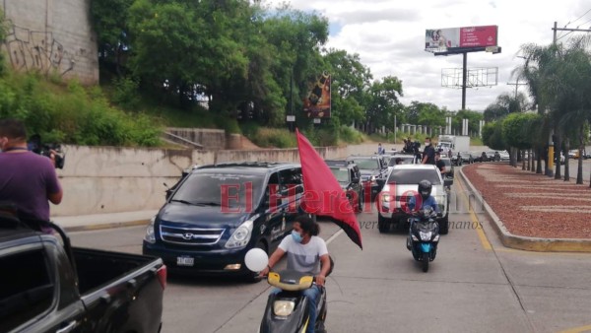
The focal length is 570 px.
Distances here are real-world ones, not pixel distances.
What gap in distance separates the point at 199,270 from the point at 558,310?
16.0 feet

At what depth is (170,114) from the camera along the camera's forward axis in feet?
92.4

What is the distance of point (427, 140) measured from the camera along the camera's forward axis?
2106 centimetres

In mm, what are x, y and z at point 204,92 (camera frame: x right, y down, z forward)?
(-5291, -4319, 32906)

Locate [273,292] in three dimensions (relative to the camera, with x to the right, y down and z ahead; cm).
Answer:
(-20, 115, 520)

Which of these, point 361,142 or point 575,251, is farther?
point 361,142

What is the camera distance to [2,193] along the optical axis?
5234mm

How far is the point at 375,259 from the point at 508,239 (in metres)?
3.15

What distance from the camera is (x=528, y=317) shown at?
22.8 ft

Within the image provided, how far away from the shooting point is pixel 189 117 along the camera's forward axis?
97.3ft

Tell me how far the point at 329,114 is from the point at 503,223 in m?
32.3

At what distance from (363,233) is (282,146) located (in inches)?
951

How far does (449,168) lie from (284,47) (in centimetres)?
1726

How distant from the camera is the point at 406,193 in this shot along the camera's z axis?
1384cm

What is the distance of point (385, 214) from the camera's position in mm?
13617

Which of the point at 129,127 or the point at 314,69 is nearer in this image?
the point at 129,127

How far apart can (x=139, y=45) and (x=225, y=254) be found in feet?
64.4

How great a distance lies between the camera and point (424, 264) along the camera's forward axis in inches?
374

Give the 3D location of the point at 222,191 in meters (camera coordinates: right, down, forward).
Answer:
(-1.24, 0.42, 9.56)

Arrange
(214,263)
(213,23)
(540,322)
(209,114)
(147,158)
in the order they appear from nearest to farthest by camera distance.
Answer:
(540,322) → (214,263) → (147,158) → (213,23) → (209,114)

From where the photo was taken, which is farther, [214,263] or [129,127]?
[129,127]

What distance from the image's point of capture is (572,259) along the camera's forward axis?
10.4m

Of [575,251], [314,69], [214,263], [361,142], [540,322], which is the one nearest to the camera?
[540,322]
